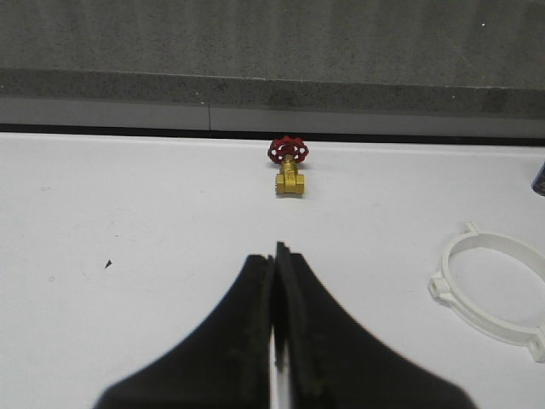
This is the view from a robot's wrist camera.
estimated 3D distance, the point at [464, 233] to the point at [436, 223] ... 3.1 cm.
distance between the point at [79, 216] and the point at [56, 204] ... 3.7 cm.
distance from camera to the point at [379, 152] ... 58.9 cm.
depth reading for the point at [196, 54] ... 57.9 cm.
